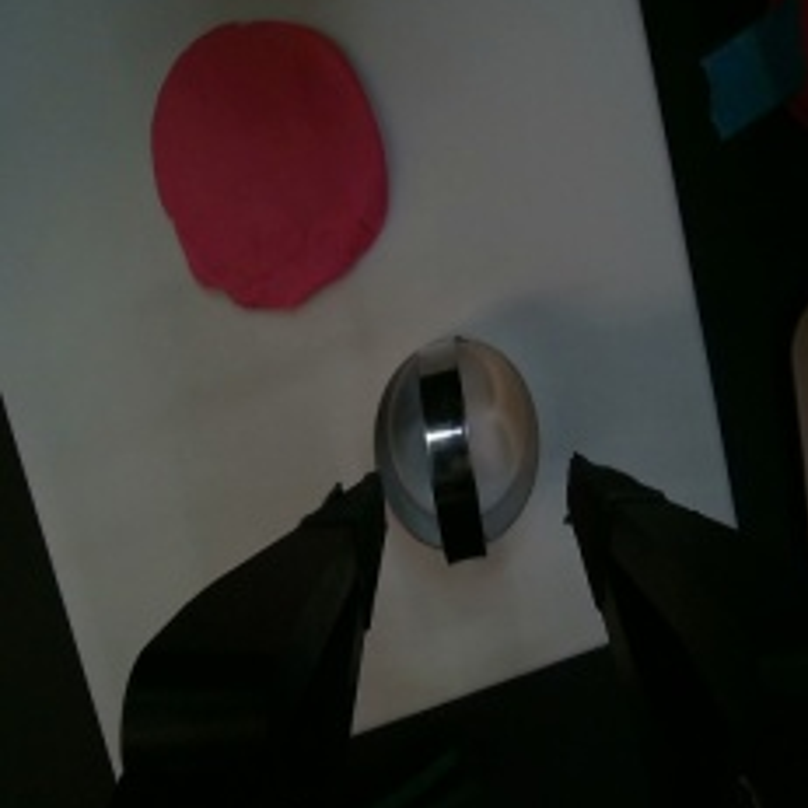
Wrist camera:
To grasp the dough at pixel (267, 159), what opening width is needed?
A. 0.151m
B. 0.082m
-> B
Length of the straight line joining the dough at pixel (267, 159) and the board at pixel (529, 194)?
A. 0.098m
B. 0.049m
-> A
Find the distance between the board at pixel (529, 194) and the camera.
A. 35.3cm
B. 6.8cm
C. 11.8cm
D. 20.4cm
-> D
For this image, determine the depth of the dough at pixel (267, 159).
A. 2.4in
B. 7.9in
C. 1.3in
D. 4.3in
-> B
